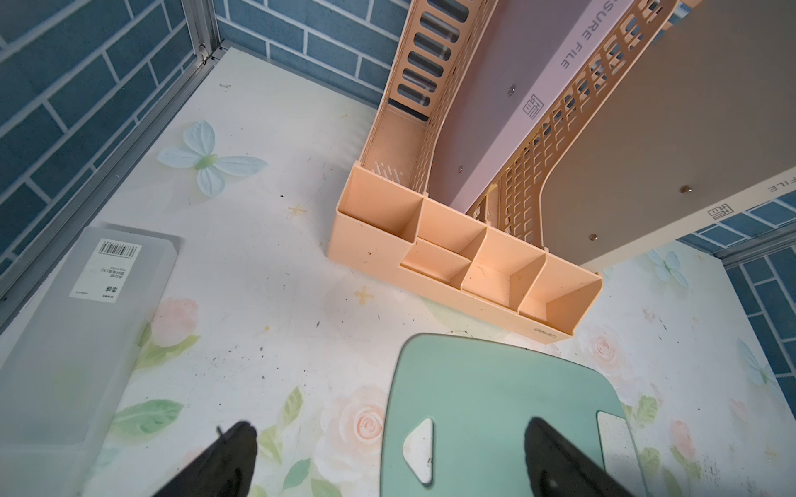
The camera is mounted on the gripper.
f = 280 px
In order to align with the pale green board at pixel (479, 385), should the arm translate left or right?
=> right
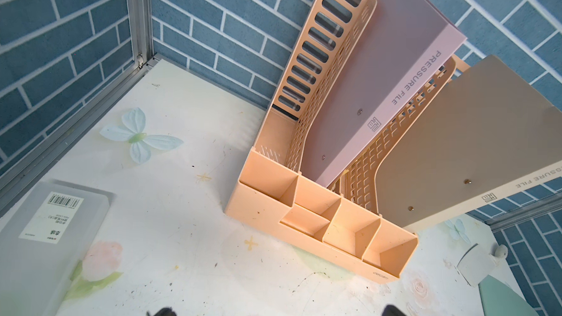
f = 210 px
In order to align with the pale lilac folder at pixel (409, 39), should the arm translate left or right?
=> right
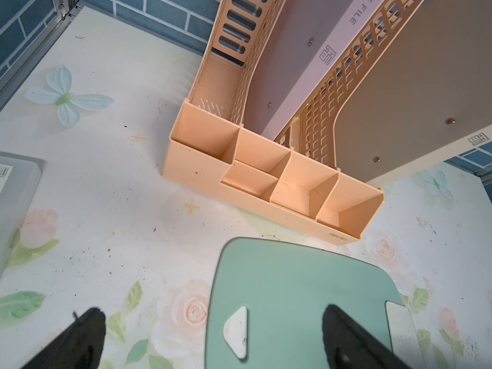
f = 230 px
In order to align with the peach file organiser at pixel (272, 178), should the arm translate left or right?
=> right
